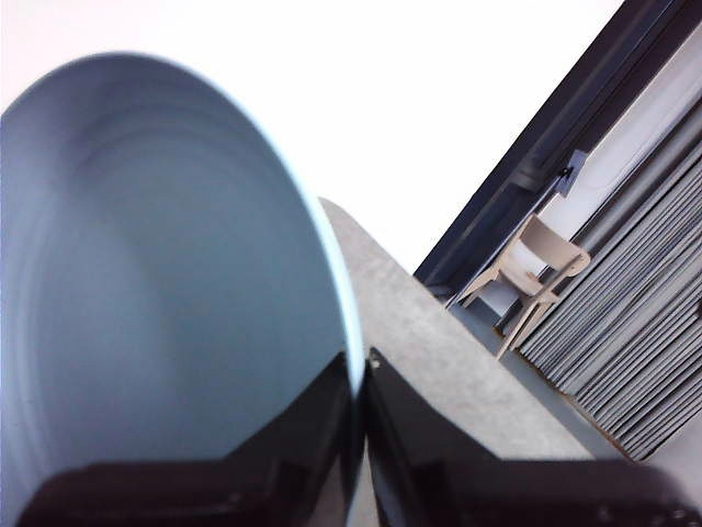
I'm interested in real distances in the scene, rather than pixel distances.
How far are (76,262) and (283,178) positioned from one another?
0.327 ft

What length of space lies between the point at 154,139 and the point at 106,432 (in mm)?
110

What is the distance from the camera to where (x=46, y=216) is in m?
0.191

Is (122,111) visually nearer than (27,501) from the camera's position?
Yes

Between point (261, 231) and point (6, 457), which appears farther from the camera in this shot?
point (6, 457)

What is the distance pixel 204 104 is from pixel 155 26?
1.749ft

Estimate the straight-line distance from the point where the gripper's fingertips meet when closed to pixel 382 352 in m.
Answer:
0.550

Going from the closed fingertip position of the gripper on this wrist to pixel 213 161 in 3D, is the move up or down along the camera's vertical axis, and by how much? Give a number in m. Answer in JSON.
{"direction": "up", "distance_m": 0.060}

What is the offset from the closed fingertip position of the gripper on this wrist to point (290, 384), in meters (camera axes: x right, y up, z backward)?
(-0.021, -0.010, -0.019)

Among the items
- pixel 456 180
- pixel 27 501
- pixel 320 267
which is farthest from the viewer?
pixel 456 180

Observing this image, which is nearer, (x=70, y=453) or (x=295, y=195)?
(x=295, y=195)

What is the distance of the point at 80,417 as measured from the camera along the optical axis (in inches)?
7.58

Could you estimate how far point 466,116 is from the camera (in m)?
1.242

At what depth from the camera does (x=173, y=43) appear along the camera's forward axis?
2.046 feet

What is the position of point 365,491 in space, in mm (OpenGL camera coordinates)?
(6, -202, -445)

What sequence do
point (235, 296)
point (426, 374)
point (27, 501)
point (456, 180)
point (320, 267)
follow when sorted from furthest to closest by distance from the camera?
1. point (456, 180)
2. point (426, 374)
3. point (27, 501)
4. point (235, 296)
5. point (320, 267)

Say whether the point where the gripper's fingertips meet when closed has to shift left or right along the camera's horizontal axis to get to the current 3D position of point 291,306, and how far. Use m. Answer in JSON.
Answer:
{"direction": "left", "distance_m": 0.021}

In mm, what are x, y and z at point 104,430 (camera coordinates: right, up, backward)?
(-96, -63, -189)

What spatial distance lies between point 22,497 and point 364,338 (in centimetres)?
50.6

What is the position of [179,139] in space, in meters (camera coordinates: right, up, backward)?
(-0.060, 0.041, -0.166)

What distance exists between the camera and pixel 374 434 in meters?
0.105

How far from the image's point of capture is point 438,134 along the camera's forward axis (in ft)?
3.976

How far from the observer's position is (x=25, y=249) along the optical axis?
0.194m

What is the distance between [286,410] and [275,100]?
76.8 cm

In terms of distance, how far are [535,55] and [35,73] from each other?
1121 millimetres

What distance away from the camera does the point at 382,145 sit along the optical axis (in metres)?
1.085

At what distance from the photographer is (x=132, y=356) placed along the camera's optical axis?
0.187 metres
